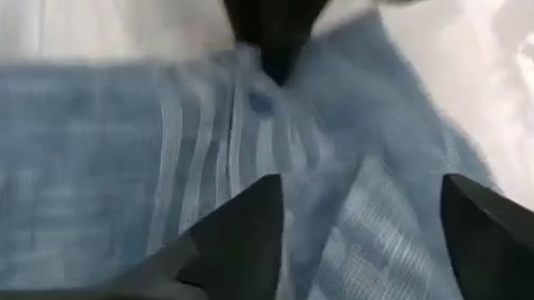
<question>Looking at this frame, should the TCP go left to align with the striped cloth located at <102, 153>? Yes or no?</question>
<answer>Yes</answer>
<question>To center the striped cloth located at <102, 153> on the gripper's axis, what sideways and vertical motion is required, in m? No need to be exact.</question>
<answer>Left: 0.12 meters / down: 0.04 meters.</answer>
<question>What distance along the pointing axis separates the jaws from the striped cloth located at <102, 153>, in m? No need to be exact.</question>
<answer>0.11 meters.</answer>
